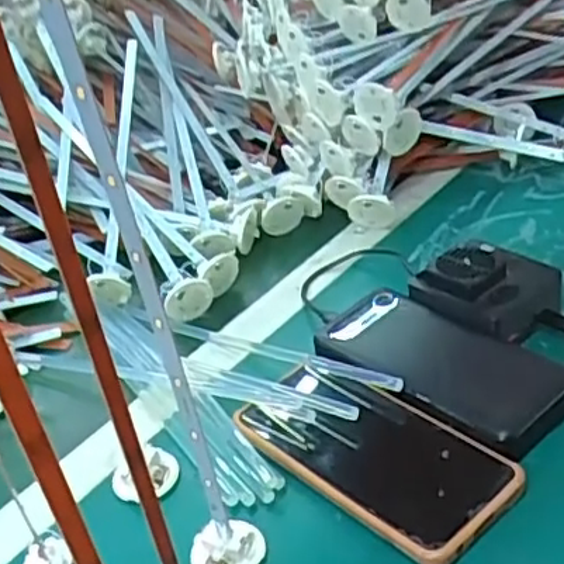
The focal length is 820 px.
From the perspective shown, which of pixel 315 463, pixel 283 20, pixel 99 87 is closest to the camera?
pixel 315 463

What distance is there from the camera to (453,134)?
711 millimetres

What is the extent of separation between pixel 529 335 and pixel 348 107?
9.30 inches

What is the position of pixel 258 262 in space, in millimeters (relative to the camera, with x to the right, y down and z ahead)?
(-19, -16, 671)

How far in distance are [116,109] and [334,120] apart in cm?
23.5

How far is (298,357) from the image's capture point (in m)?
0.53

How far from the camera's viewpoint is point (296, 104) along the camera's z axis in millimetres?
697

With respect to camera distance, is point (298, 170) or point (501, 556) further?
point (298, 170)

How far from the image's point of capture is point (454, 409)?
464mm

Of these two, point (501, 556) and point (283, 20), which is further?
point (283, 20)

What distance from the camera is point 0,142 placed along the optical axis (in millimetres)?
735

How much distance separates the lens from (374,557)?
41.0 centimetres

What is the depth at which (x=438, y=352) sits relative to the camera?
49.9 centimetres

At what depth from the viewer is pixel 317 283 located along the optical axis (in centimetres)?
61.5

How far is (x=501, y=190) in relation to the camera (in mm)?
690

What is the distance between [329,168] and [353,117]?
0.173 feet

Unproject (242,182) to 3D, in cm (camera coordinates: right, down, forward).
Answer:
(-3.4, -8.5, 71.5)

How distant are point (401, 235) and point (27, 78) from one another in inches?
14.96

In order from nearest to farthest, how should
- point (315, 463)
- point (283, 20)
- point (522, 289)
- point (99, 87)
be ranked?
1. point (315, 463)
2. point (522, 289)
3. point (283, 20)
4. point (99, 87)

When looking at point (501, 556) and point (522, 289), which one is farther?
point (522, 289)

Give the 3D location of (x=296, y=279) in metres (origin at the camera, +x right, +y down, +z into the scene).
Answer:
(0.011, -0.002, 0.635)

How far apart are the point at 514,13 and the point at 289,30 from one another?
0.20m

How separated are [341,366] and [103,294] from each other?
0.730ft
